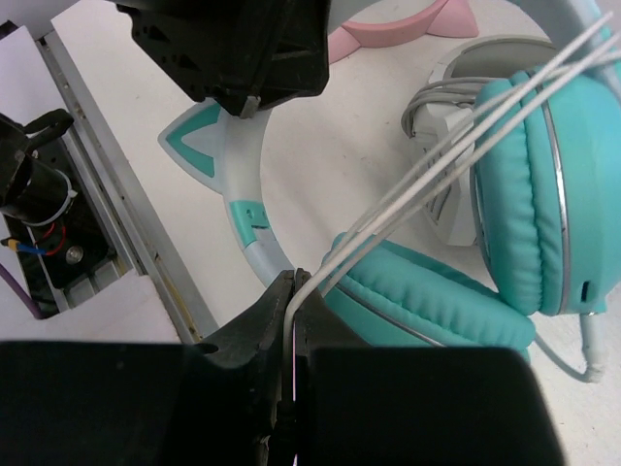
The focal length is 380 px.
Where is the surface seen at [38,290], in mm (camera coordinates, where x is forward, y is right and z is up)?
(390, -283, -54)

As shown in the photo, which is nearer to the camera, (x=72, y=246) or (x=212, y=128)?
(x=212, y=128)

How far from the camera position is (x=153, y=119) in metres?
0.43

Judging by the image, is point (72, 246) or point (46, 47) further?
point (46, 47)

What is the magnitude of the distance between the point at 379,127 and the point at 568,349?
0.25 m

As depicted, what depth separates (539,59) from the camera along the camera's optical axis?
326mm

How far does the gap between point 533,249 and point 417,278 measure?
0.04 metres

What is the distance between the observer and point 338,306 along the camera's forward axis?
150mm

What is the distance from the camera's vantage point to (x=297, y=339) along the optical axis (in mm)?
85

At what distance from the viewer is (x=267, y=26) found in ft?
0.40

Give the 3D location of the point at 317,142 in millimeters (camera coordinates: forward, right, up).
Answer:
(387, 7, 98)

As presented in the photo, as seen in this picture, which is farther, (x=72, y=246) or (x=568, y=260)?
(x=72, y=246)

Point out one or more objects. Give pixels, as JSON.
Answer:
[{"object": "thin whitish cable", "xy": [452, 151]}]

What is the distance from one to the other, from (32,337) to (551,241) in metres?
0.45

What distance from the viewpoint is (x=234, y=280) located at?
358 millimetres

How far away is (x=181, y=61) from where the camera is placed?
5.51 inches

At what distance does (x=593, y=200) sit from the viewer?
0.12 metres

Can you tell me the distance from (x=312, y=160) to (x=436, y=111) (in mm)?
135
